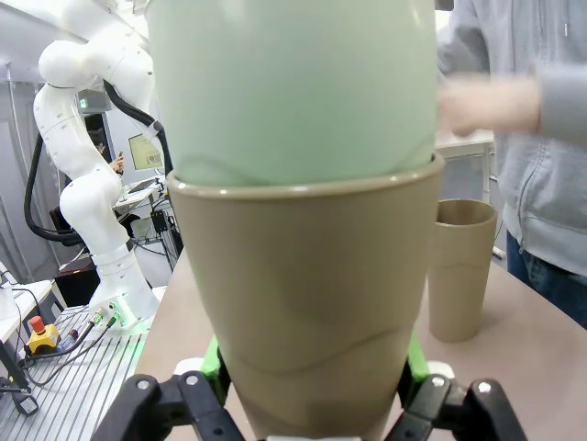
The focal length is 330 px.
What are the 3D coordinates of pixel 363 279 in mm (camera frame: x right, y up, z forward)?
(16, -11, 72)

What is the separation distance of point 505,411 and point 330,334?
60 mm

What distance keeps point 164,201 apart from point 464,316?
2.252 m

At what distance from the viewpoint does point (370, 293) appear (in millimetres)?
75

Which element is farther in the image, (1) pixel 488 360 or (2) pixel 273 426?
(1) pixel 488 360

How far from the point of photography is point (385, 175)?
0.068m

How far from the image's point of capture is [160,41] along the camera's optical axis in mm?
62

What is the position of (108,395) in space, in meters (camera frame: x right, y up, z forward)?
(-0.382, -0.341, 0.543)

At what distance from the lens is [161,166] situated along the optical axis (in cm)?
295.3

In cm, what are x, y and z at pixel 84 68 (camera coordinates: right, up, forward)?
(-47.6, 36.5, 57.8)

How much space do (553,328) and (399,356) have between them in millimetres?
394

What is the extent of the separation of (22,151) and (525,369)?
4957 mm

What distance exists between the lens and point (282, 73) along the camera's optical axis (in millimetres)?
56

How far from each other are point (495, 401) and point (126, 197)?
270.9cm

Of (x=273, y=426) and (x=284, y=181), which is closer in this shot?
(x=284, y=181)

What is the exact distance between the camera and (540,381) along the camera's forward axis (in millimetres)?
261

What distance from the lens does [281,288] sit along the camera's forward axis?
2.85 inches

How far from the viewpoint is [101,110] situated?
502.6 centimetres

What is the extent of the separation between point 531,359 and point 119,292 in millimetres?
859

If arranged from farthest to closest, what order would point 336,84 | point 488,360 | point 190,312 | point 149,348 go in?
point 190,312
point 149,348
point 488,360
point 336,84

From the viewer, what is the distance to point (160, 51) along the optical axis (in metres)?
0.064

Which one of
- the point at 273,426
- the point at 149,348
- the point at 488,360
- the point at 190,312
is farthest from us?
the point at 190,312
